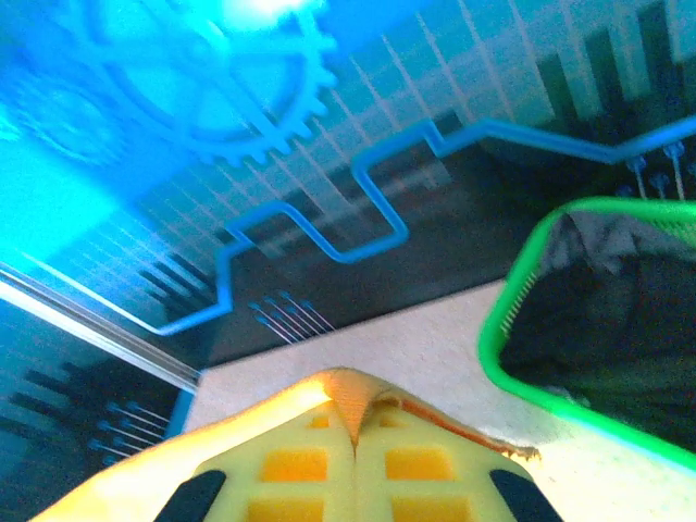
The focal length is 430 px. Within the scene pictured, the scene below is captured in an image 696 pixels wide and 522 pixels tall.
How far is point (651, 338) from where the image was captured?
0.400 meters

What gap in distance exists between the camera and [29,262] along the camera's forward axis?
0.741 metres

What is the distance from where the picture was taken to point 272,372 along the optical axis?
2.742ft

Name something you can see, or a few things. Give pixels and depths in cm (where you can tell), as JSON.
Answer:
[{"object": "cloth", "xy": [353, 400], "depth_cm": 8.7}, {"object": "green mesh basket", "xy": [511, 326]}]

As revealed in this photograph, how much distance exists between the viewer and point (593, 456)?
1.464 ft

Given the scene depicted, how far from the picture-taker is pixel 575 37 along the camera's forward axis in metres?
0.392

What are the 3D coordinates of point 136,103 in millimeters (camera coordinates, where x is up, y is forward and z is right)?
(188, 492, -249)

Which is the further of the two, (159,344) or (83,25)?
(159,344)

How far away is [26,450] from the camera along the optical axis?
72.3 centimetres

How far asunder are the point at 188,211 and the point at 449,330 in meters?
0.426

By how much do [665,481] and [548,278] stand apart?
0.220 metres

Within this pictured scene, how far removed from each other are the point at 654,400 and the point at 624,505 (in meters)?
0.108

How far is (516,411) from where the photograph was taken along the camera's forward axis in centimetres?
52.1

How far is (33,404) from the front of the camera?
75.0 centimetres

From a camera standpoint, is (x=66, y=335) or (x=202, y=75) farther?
(x=66, y=335)

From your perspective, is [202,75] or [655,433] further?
[202,75]

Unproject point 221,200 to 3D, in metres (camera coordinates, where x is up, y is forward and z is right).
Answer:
(0.090, 0.593, -0.179)

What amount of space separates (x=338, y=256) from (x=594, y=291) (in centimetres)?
34.6
